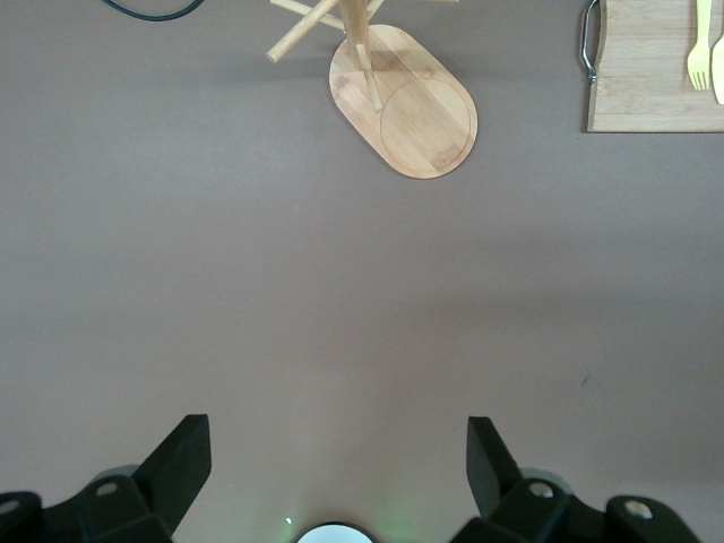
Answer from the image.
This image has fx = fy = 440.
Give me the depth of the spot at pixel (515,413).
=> 66.9 centimetres.
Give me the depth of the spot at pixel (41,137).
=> 60.2 centimetres.
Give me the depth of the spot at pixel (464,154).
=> 58.6 centimetres.
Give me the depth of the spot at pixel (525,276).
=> 62.7 centimetres.
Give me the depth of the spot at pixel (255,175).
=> 60.7 centimetres.
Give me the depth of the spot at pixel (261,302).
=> 64.2 centimetres.
